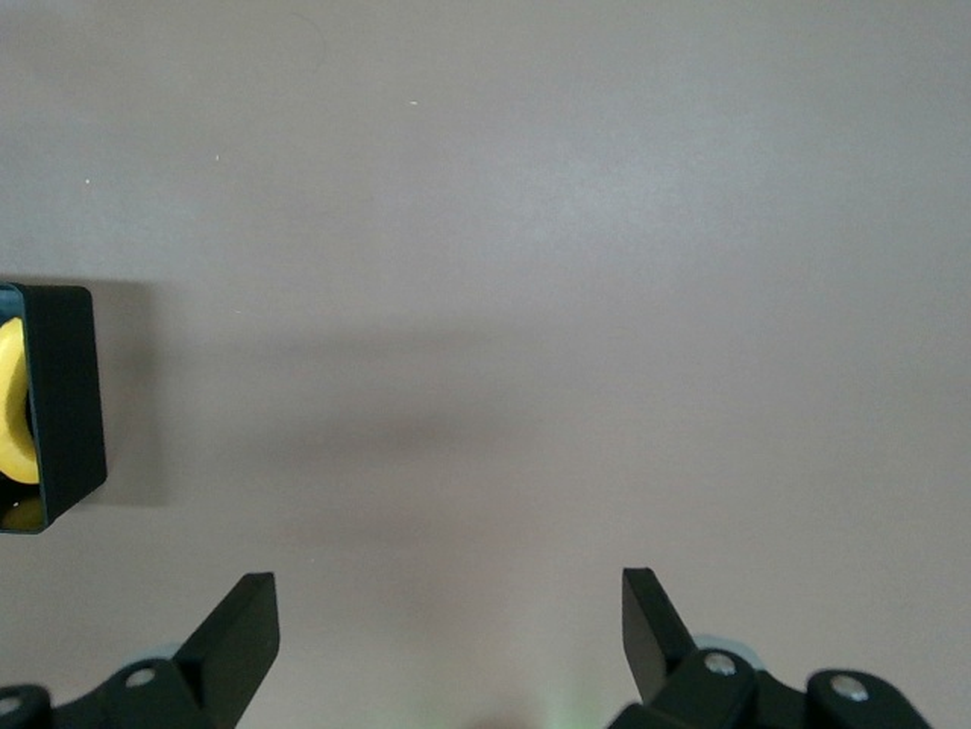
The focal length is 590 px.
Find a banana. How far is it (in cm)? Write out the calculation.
Location: (12, 412)
Opposite edges: (19, 316), (19, 482)
Apparent size = 482 - 316 = 166 px
Physical size: about 16.6 cm
Depth = focal length * physical size / apparent size = 590 * 16.6 / 166 = 59.0 cm
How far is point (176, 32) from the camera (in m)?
0.572
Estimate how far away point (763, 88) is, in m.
0.559
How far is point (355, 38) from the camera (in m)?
0.567
